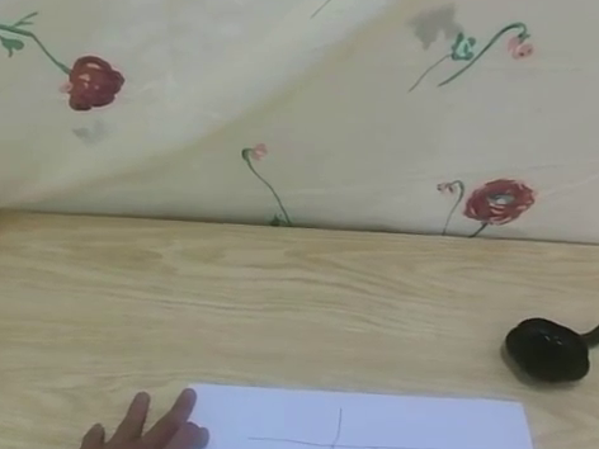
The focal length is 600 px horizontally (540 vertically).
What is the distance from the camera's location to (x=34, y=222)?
0.702m

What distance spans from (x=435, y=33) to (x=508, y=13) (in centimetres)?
5.9

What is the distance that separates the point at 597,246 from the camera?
664 millimetres

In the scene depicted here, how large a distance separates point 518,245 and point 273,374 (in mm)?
314

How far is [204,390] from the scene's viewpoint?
53.7 cm

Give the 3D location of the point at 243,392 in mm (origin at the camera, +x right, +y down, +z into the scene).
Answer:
(-52, 170, 538)

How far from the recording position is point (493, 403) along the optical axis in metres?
0.531

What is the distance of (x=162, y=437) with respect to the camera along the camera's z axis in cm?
46.2

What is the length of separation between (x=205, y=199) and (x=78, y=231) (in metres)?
0.153

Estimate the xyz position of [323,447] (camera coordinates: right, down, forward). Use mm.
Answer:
(20, 209, 499)

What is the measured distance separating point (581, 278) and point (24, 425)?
55.9 centimetres

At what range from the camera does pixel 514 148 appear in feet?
1.997

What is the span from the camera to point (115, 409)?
1.707ft

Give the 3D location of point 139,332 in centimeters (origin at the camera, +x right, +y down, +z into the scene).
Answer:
(-15.9, 11.8, 58.1)

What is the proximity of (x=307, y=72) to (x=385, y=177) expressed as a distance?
6.37 inches

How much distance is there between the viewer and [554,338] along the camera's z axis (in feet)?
1.830

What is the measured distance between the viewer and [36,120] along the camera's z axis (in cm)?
59.8
